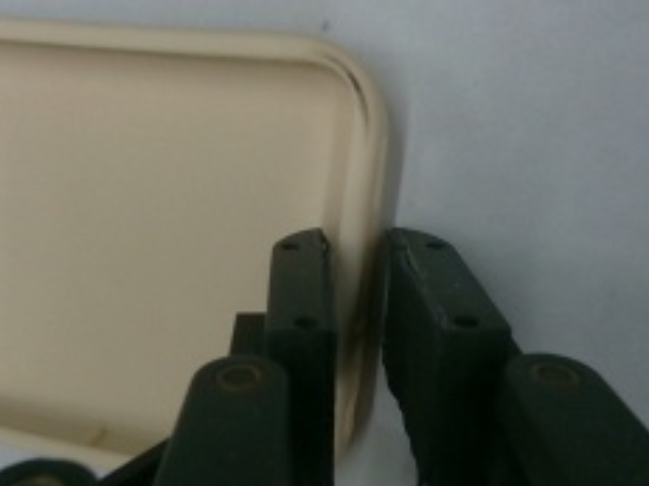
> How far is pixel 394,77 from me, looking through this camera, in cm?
Approx. 10.3 centimeters.
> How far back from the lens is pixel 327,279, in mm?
Approx. 81 millimeters.
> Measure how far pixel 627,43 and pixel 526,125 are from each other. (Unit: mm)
Approx. 19 millimeters.
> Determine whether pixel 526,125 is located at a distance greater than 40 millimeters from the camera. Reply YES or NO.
YES.
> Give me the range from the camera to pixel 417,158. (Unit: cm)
Approx. 10.4 centimeters.
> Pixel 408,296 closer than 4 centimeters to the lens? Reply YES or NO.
NO.
